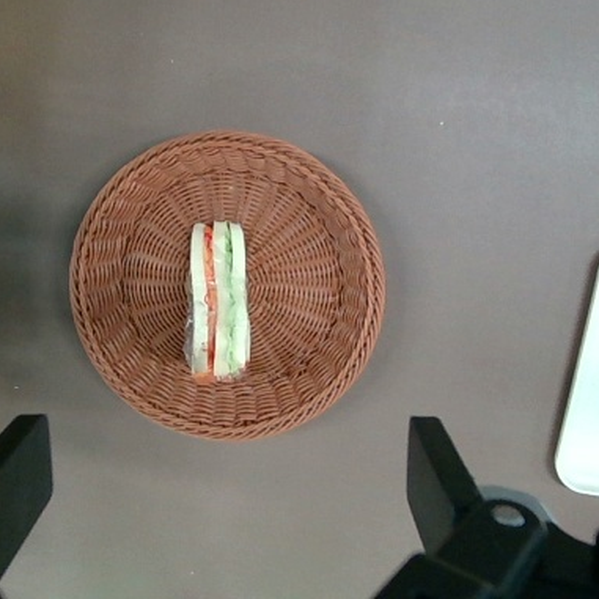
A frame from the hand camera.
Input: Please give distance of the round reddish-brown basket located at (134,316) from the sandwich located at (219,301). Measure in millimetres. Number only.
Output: 125
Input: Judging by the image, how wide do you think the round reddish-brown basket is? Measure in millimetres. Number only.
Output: 293
